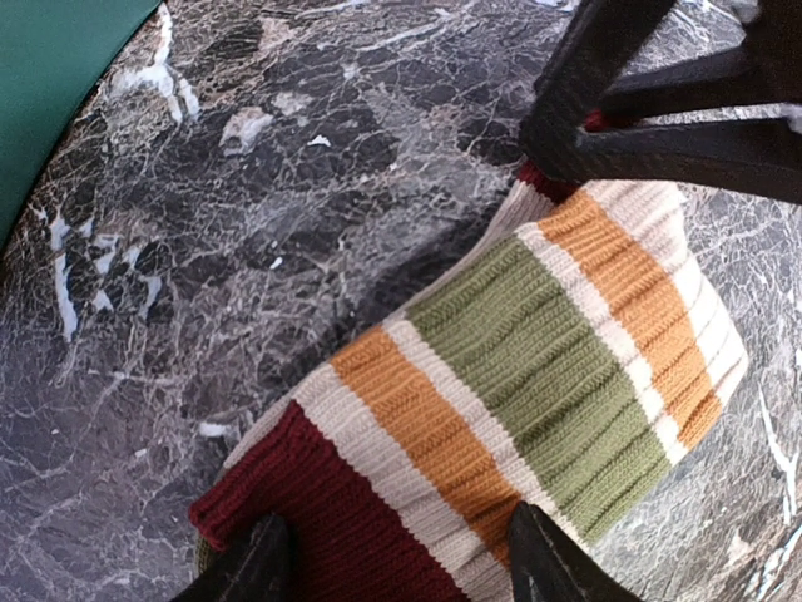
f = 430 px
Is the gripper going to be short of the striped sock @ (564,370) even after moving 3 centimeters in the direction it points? No.
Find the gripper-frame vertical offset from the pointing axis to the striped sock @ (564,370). 3.2 centimeters up.
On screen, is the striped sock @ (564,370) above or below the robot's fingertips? Above.
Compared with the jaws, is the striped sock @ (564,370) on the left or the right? Right.
